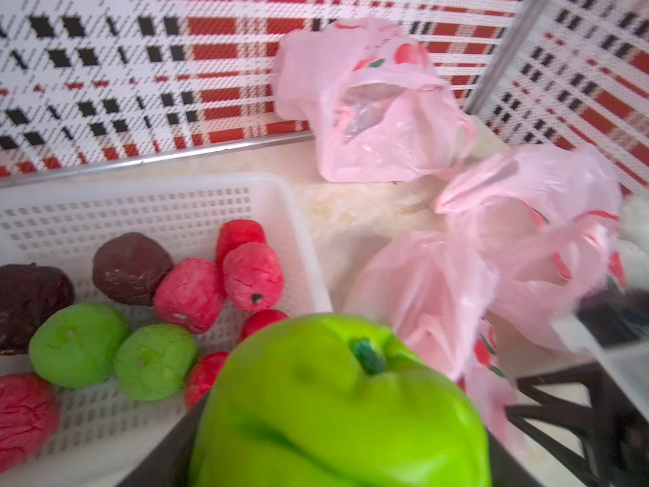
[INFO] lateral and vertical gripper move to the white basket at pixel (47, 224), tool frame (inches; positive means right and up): [-11.6, -1.1]
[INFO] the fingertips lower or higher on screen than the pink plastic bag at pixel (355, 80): lower
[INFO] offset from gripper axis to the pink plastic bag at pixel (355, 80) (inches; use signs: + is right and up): [1.7, 4.0]
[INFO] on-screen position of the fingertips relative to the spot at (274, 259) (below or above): below
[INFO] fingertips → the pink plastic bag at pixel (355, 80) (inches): 14.6
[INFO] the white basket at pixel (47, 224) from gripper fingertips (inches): 14.1
